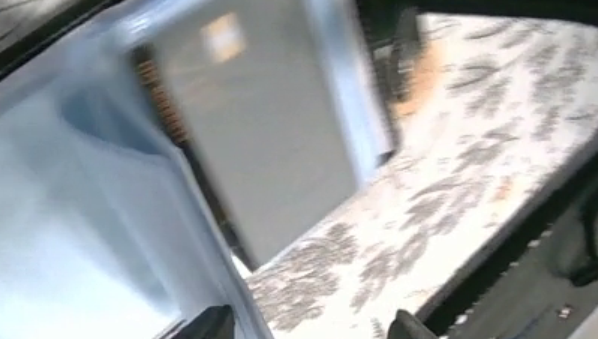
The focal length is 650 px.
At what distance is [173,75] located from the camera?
6.64 inches

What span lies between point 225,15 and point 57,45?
0.138 ft

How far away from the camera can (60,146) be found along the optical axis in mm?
170

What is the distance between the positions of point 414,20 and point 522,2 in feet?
0.385

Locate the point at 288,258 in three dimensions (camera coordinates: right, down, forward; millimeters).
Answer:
(-4, 33, 237)

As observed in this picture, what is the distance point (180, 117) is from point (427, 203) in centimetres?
13.3

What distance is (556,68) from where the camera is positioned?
0.935 feet

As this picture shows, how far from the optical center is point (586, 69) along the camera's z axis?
0.299 meters

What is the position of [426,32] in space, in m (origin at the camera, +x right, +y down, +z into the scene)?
(0.045, -0.047, 0.230)

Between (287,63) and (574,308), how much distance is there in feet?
0.969

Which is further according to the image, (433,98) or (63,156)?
(433,98)

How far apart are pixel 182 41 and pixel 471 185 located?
0.163 meters

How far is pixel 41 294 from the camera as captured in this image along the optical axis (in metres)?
0.184

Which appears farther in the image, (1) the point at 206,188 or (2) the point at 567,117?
(2) the point at 567,117

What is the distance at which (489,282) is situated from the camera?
33.1 cm

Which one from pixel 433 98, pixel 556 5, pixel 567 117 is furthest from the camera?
pixel 567 117

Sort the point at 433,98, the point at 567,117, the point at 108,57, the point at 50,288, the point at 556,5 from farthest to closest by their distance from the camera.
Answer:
the point at 567,117, the point at 433,98, the point at 50,288, the point at 108,57, the point at 556,5

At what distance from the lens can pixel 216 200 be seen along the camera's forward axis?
0.192 meters

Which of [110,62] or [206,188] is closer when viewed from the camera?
[110,62]

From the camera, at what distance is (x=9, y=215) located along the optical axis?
17.0 cm

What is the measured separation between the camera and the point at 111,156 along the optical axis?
0.165 meters

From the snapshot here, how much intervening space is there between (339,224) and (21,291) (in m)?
0.115

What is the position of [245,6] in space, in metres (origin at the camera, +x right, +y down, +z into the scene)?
(-0.014, -0.042, 0.174)
